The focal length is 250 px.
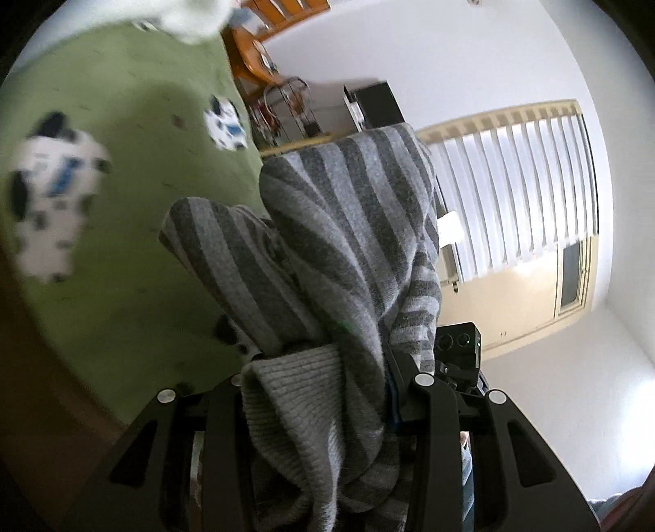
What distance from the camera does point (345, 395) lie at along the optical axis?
2.97 inches

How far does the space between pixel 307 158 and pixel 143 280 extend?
0.478 feet

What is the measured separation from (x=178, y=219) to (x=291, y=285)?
4.4 centimetres

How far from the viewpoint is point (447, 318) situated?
1810 mm

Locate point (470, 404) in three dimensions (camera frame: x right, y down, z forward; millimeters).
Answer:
(50, 47, 70)

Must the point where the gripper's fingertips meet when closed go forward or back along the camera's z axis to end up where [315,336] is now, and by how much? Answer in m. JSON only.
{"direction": "back", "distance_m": 0.050}

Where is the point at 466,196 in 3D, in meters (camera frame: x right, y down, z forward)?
(0.843, -0.461, 1.331)

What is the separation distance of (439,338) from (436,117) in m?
1.471

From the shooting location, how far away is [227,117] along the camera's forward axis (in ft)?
0.877

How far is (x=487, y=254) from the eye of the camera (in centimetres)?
147.1

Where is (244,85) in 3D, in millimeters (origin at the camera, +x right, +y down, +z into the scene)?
(-558, -1229, 1264)

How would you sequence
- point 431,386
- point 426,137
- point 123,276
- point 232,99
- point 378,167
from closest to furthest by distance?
1. point 431,386
2. point 378,167
3. point 123,276
4. point 232,99
5. point 426,137

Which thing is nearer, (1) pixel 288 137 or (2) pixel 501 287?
(1) pixel 288 137

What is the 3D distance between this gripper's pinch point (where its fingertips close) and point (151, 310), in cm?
13.1

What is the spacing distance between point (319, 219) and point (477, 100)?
5.616 ft

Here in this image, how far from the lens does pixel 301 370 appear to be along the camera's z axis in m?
0.068

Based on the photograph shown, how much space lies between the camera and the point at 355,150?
0.103 meters

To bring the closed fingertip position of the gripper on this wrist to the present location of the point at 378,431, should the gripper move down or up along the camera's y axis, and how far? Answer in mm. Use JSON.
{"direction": "down", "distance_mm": 19}

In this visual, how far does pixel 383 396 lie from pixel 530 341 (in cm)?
257.2

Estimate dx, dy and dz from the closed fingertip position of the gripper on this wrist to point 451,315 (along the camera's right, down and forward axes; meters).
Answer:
(0.962, 0.310, 1.666)

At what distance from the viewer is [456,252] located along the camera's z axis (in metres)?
1.513

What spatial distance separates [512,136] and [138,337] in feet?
5.902

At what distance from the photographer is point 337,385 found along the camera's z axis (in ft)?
0.243

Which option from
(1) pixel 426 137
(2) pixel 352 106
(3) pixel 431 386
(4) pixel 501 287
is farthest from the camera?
(4) pixel 501 287

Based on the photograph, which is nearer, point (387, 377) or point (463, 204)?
point (387, 377)

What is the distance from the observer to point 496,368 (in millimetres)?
1796

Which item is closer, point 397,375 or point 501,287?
point 397,375
